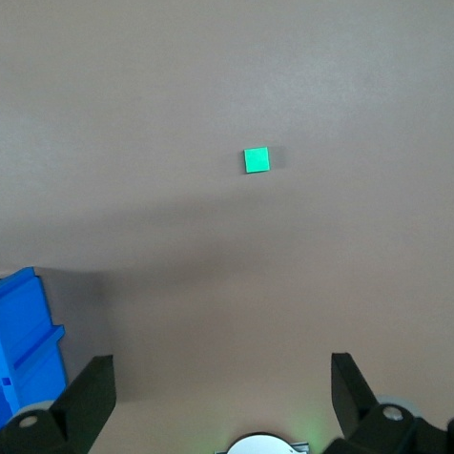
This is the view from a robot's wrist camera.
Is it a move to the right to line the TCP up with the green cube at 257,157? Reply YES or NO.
YES

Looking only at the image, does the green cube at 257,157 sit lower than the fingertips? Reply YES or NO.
NO

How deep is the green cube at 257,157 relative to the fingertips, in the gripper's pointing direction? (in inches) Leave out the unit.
16.5

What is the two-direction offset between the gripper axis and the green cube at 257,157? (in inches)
right by 1.2, up by 4.6

